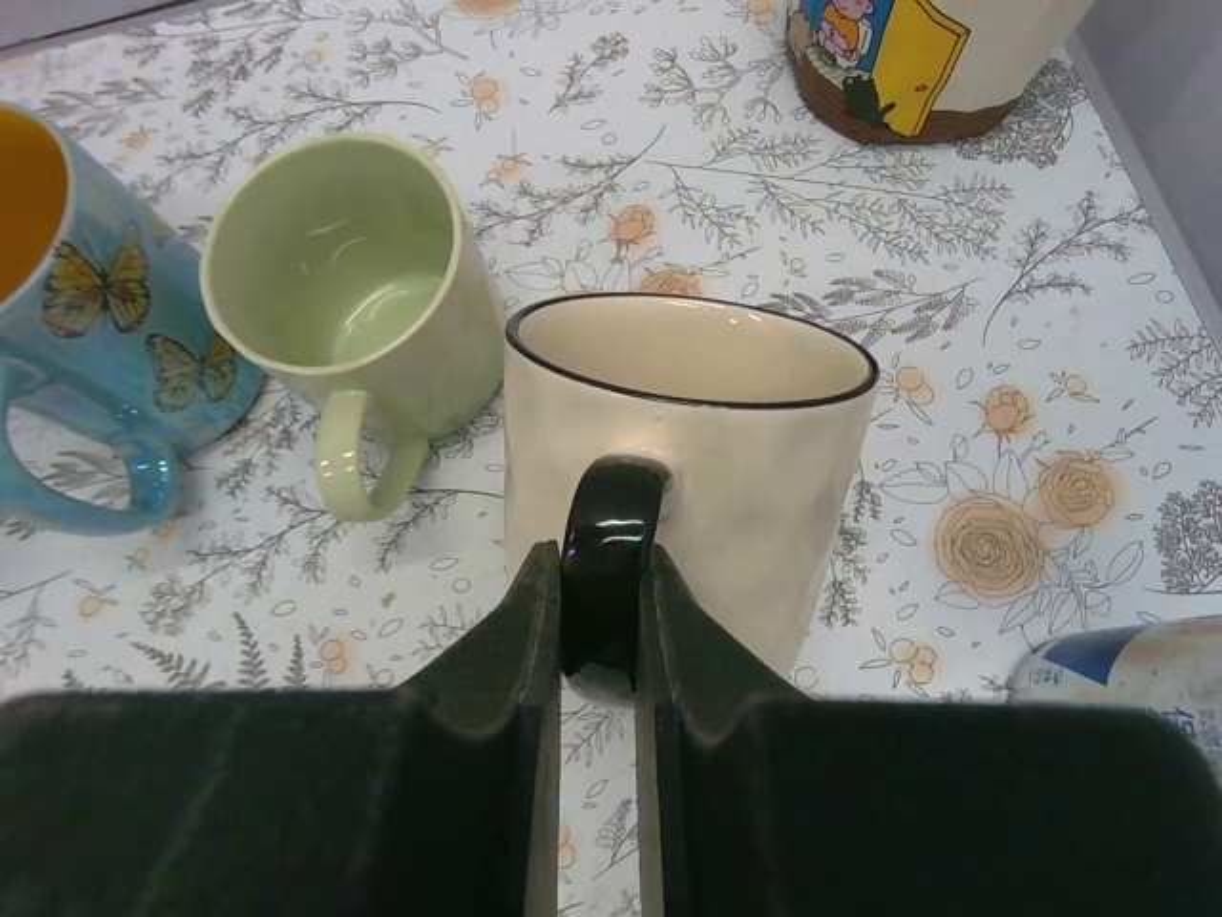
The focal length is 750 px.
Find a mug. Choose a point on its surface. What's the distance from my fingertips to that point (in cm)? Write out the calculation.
Where the fingertips would meet: at (604, 563), depth: about 14.9 cm
Mug: at (346, 276), depth: about 30.4 cm
Forward = object depth - fingertip depth = 30.4 - 14.9 = 15.5 cm
Right of the fingertips: about -10.6 cm
Down from the fingertips: about -9.7 cm
Distance = sqrt(forward^2 + right^2 + down^2) = sqrt(15.5^2 + (-10.6)^2 + (-9.7)^2) = 21.1 cm
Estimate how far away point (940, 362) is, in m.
0.301
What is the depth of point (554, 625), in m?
0.104
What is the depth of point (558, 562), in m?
0.132
